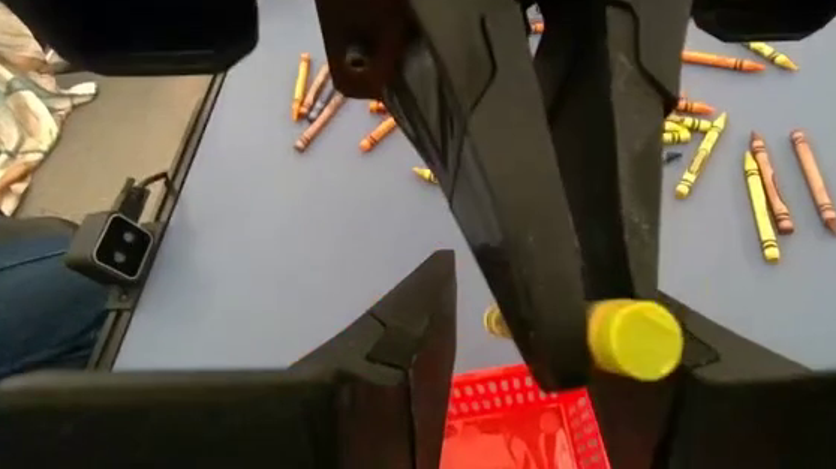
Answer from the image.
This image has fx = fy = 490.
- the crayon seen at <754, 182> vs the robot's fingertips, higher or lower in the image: higher
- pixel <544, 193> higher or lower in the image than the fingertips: higher
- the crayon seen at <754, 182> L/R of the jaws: right
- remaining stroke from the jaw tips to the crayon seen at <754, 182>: 10 inches
